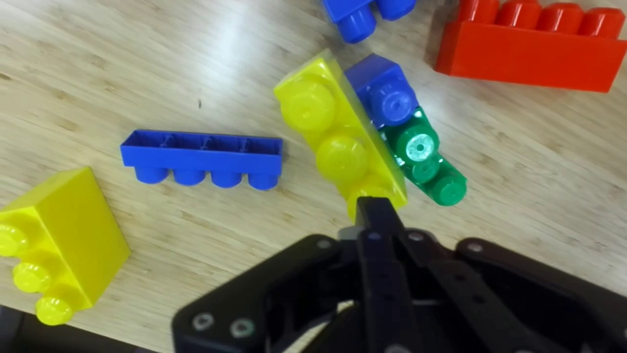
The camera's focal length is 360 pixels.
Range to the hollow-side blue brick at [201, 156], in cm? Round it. 30 centimetres
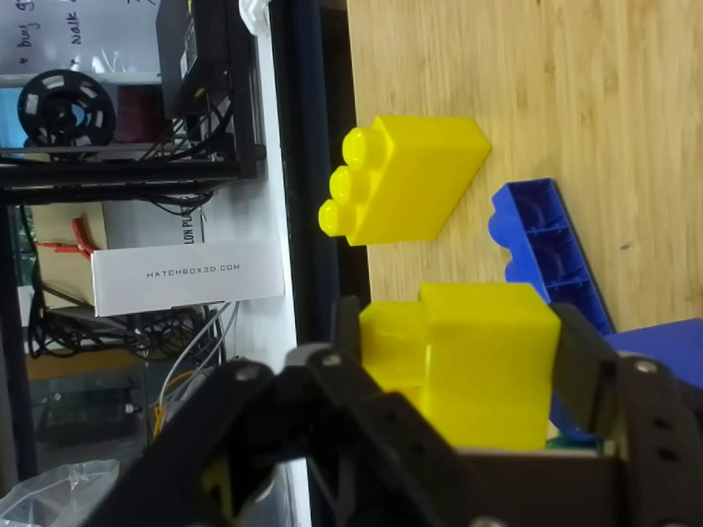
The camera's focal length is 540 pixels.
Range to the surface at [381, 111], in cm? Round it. 51 centimetres
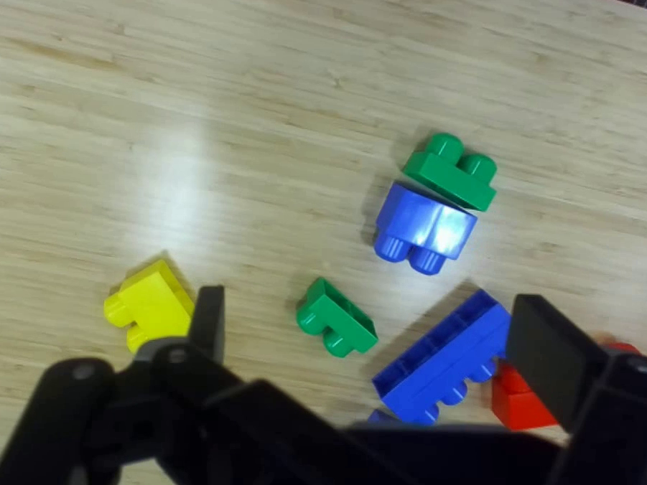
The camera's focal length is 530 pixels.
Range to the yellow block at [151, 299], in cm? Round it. 39 centimetres
